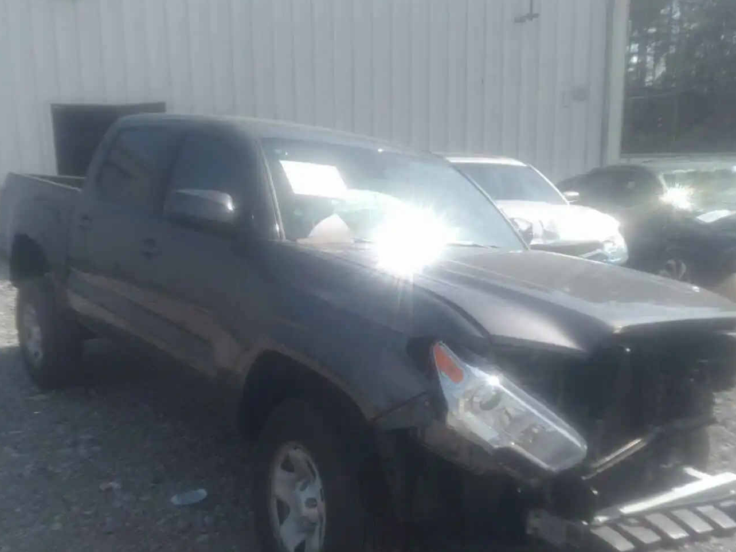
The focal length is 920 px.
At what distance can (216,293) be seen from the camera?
400cm

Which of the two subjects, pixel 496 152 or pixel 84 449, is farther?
pixel 496 152

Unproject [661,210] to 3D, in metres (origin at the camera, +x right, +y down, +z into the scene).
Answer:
(3.21, -0.71, 10.32)

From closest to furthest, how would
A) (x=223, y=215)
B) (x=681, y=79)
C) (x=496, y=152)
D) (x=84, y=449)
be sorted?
(x=223, y=215), (x=84, y=449), (x=496, y=152), (x=681, y=79)

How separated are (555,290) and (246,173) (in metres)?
1.51

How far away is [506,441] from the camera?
285 cm

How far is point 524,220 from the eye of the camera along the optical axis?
750 cm

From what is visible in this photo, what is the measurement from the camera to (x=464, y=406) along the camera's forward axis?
9.44 feet

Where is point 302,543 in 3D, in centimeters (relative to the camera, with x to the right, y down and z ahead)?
(-25, 102, 347)

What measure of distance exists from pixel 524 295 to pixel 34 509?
8.67 ft

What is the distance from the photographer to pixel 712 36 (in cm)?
4482

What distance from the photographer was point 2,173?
452 inches

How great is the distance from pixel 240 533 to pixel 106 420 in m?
1.82

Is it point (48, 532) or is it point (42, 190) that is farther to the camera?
point (42, 190)

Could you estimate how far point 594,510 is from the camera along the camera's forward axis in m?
3.04

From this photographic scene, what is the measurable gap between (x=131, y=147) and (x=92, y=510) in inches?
80.4

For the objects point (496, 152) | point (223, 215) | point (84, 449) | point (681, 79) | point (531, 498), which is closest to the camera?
point (531, 498)

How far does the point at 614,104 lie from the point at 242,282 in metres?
11.4

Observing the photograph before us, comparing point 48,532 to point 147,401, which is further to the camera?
point 147,401

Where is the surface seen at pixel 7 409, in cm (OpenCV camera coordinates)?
(-233, 86, 582)

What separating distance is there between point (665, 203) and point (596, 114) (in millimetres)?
4069

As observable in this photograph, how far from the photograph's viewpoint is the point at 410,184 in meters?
4.72

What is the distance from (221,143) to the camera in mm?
4468
